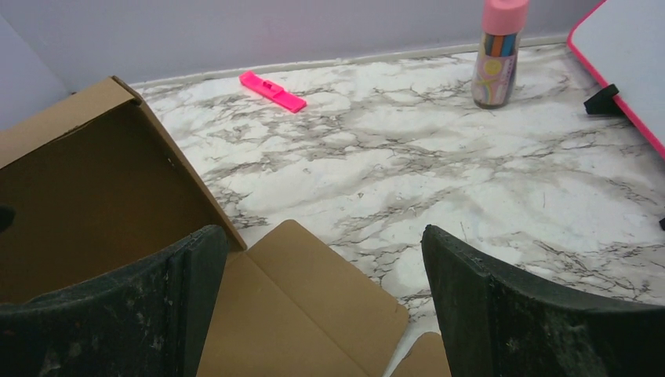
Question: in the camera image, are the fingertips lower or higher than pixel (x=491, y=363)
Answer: Higher.

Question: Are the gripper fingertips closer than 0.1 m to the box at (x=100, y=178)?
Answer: No.

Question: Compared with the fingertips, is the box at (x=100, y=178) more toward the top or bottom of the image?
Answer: Top.

